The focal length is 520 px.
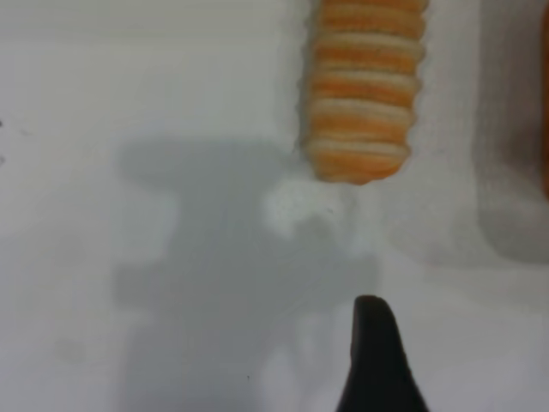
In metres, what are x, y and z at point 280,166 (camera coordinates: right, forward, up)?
(0.000, 0.299, 0.026)

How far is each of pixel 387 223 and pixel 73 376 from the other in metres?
0.191

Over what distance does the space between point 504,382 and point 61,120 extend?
0.292m

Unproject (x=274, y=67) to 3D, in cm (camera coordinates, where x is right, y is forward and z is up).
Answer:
(-0.4, 30.1, 8.3)

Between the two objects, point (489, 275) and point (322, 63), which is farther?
point (489, 275)

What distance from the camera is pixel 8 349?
277mm

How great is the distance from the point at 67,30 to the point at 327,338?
0.222m

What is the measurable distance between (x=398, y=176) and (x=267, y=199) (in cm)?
7.9

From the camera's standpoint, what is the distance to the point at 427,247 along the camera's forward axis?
309mm

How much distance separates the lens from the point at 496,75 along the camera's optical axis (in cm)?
31.7

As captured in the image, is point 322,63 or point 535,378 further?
point 535,378

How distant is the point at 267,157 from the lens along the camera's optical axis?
298 millimetres

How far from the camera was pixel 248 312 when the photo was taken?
0.963 ft

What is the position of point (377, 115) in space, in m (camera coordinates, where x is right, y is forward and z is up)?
(0.048, 0.263, 0.048)

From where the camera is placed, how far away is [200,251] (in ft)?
0.957

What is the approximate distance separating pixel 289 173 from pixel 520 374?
180 mm

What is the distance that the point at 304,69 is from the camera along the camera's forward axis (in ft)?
0.992

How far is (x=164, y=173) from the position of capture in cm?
29.1

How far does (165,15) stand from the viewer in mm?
294

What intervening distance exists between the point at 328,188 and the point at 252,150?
48 millimetres
